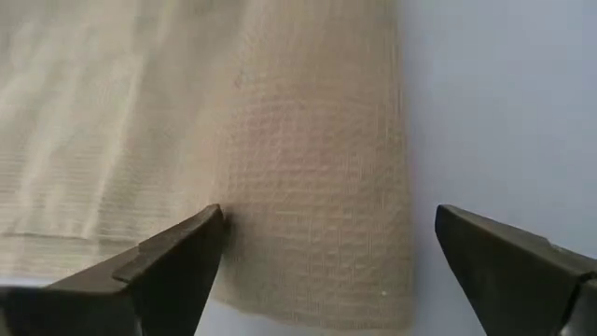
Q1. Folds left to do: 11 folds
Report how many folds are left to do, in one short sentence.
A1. There are 11 folds left to do.

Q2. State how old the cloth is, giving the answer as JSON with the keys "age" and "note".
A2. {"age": null, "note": "The cloth's age can't be told from the photo."}

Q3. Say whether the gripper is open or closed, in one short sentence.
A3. The gripper is open, with a gap between its two dark fingers.

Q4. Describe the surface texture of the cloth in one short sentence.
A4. The cloth has a fine woven texture with faint lines and creases.

